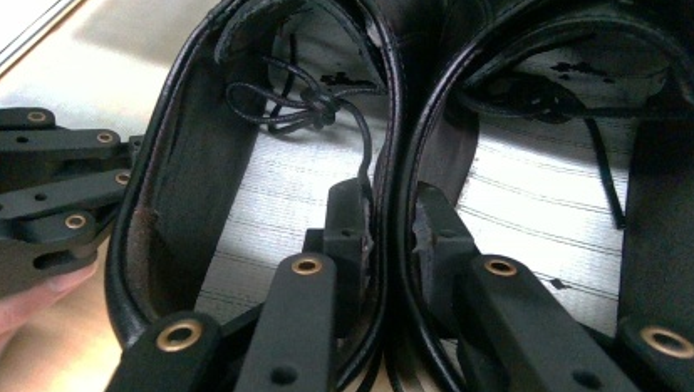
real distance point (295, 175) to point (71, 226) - 0.108 metres
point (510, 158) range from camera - 0.193 metres
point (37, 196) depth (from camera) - 0.113 metres
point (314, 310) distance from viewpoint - 0.061 metres
